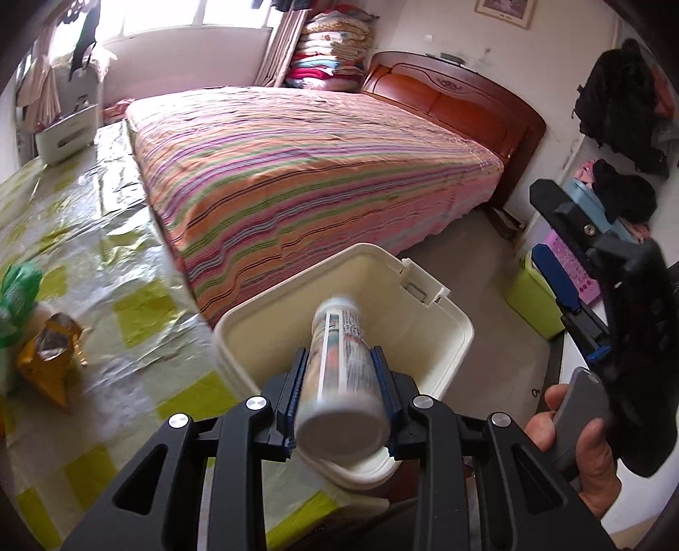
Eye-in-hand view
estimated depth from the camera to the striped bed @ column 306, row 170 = 0.416 metres.
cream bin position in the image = column 441, row 339
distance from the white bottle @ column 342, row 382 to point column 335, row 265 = 0.201 metres.
